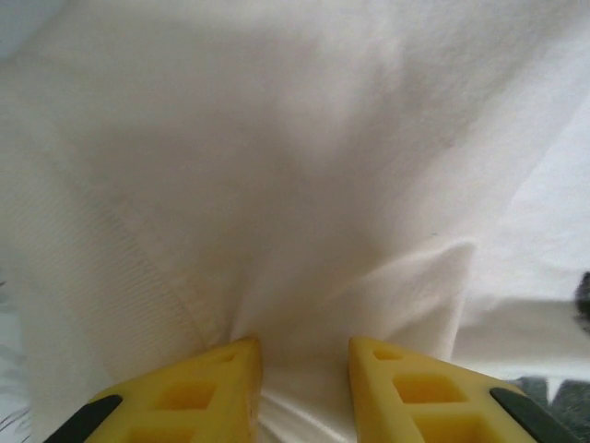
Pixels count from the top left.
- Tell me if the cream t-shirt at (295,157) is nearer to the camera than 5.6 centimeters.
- No.
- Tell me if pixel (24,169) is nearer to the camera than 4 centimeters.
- No.
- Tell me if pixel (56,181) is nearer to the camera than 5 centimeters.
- No.
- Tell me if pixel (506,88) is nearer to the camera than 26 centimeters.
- Yes.
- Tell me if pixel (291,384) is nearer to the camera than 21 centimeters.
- Yes.
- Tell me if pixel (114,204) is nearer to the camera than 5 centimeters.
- No.
